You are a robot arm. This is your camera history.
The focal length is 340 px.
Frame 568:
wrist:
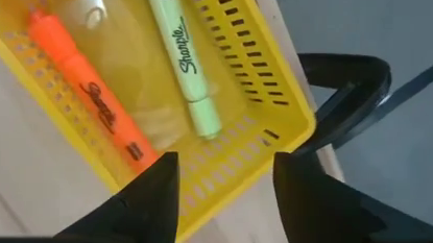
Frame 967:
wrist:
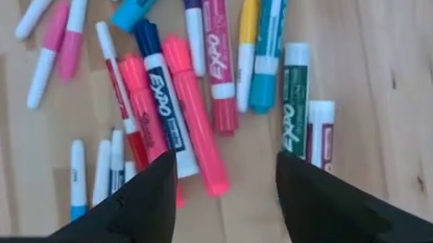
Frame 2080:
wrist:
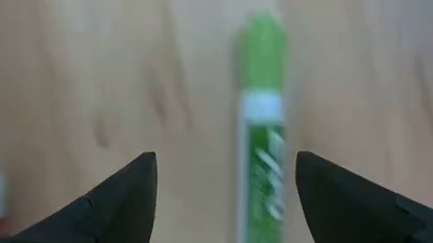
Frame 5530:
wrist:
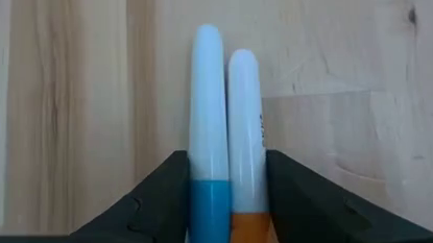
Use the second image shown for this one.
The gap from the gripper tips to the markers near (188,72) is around 14.8 cm.
